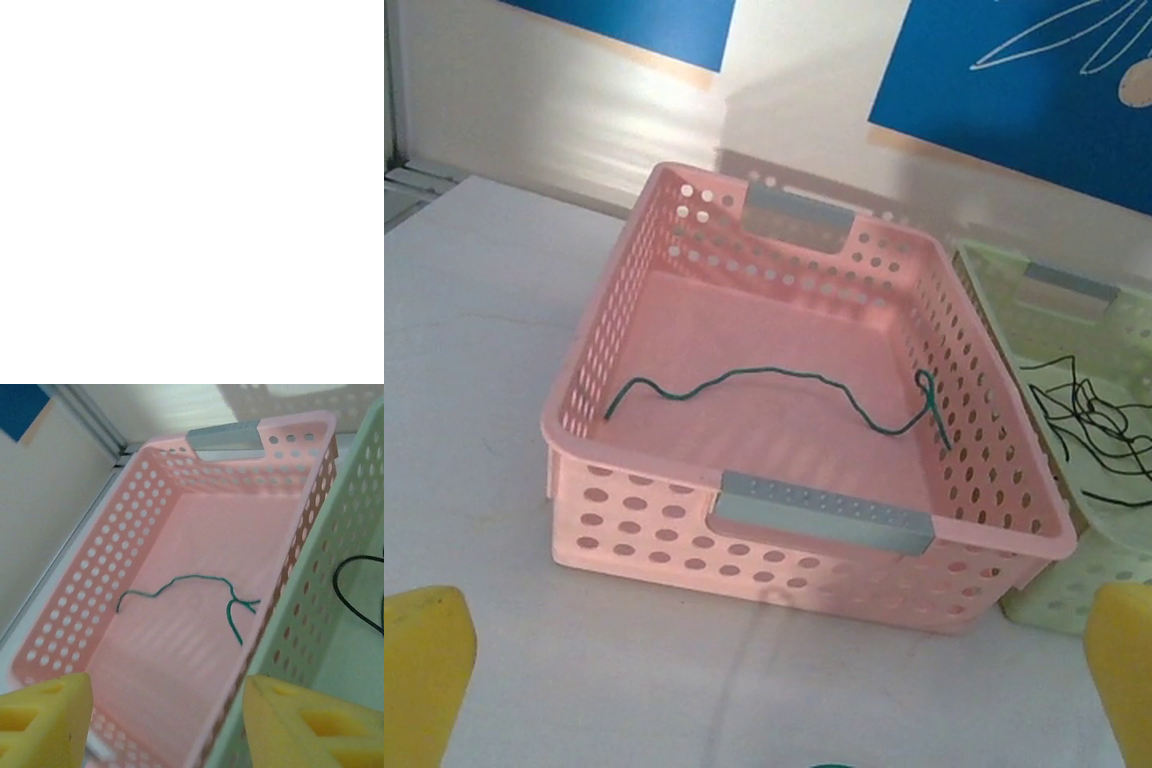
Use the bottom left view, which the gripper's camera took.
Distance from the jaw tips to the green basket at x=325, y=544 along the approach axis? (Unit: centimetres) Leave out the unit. 11.3
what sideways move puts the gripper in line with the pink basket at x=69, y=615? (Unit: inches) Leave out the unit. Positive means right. -4.0
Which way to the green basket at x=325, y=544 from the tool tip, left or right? right
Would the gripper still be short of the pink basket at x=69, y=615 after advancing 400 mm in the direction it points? No
